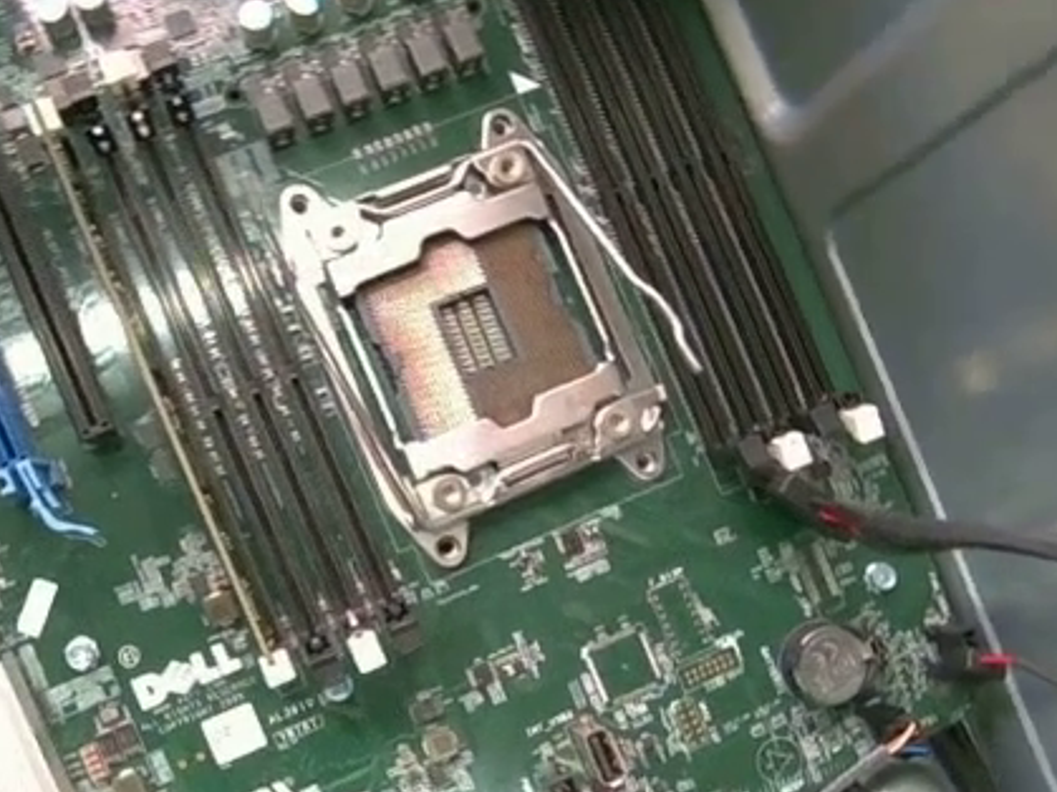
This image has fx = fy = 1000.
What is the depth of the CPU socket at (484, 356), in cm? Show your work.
True span ≈ 8.3 cm
Opposite edges: (413, 180), (537, 486)
Apparent span = sqrt((537 - 413)^2 + (486 - 180)^2) = 330 px
Depth = focal length * true span / apparent span = 1000 * 8.3 / 330 = 25.2 cm
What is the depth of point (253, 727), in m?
0.245
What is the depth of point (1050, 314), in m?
0.198
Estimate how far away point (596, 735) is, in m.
0.242
